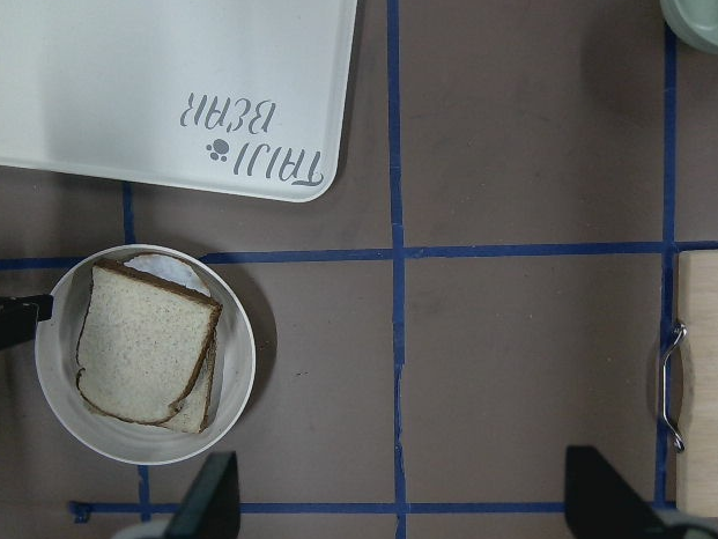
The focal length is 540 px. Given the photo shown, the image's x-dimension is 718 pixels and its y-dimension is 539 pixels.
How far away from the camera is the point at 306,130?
0.474 meters

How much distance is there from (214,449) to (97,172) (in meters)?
0.275

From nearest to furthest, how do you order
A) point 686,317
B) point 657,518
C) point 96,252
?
point 657,518 < point 686,317 < point 96,252

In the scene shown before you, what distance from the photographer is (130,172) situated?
482mm

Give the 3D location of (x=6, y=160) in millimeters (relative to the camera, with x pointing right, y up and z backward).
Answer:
(-318, 99, -482)

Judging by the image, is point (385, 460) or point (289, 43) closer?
point (289, 43)

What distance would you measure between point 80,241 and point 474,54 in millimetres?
392

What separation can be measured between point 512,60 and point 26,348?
1.698 feet

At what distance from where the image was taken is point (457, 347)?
1.597ft

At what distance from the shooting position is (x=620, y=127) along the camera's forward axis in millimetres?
463

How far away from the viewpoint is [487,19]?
46.0 centimetres

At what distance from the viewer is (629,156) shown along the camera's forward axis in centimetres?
46.4

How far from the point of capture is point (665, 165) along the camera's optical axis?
18.25 inches

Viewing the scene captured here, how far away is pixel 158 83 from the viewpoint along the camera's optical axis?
0.476 m

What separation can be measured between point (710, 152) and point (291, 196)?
0.364m

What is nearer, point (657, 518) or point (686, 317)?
point (657, 518)

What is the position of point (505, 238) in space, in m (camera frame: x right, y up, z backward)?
(0.130, 0.027, -0.476)

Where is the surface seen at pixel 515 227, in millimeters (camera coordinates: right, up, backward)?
(138, 37, -474)

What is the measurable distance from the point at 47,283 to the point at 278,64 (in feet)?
0.966

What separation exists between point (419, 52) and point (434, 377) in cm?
28.8

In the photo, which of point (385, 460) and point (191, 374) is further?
point (385, 460)

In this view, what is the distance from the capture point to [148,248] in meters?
0.465

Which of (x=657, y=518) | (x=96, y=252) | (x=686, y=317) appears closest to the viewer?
(x=657, y=518)
